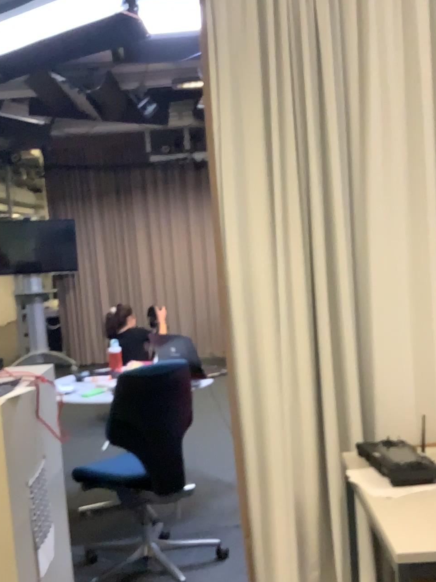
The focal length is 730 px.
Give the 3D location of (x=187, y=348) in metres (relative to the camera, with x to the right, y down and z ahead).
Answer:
(-0.15, 0.27, 3.47)

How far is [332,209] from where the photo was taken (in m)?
2.62

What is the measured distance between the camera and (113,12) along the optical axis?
14.9ft

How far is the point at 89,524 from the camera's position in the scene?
3.71 meters

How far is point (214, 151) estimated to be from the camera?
2593 mm

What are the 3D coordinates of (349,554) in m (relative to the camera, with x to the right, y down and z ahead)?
(0.49, 0.98, 2.66)

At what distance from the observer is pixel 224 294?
2608mm

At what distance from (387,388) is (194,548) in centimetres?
137

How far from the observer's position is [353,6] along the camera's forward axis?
101 inches

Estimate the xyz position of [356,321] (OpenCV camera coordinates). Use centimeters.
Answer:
(50, 11, 264)

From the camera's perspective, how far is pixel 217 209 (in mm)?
2601

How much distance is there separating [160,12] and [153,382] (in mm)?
2710

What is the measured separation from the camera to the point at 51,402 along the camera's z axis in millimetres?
2256

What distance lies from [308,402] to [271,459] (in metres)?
0.26

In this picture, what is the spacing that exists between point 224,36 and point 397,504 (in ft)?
5.41

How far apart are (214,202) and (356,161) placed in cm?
53

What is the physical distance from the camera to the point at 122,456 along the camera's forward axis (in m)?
3.19
